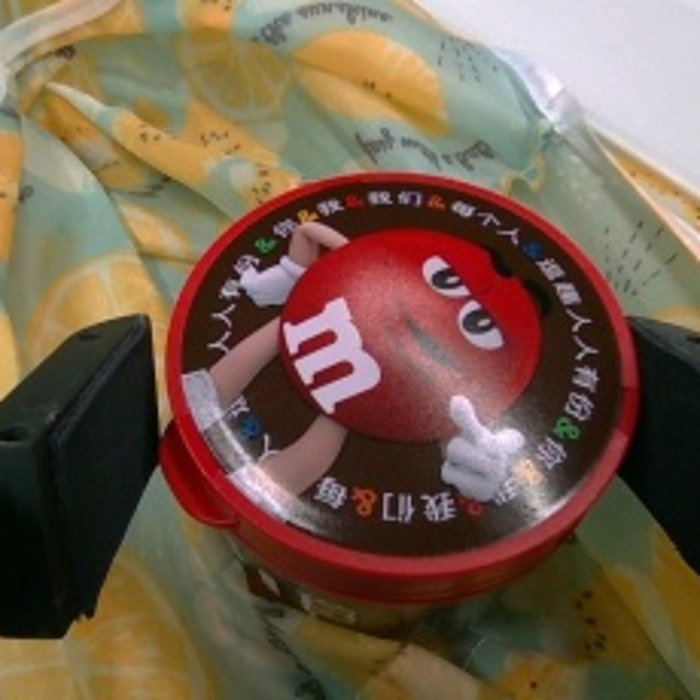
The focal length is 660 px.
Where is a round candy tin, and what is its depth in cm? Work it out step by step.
Pixel: (403, 381)
Opposite edges: (168, 343), (627, 435)
Size in the image = sqrt((627 - 168)^2 + (435 - 343)^2) = 468 px
Physical size: about 5.2 cm
Depth = focal length * physical size / size in the image = 660 * 5.2 / 468 = 7.3 cm
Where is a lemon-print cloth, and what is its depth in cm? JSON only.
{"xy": [126, 98], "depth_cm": 18.6}
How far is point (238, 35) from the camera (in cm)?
15.6
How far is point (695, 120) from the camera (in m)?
0.217
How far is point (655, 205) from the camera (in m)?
0.117
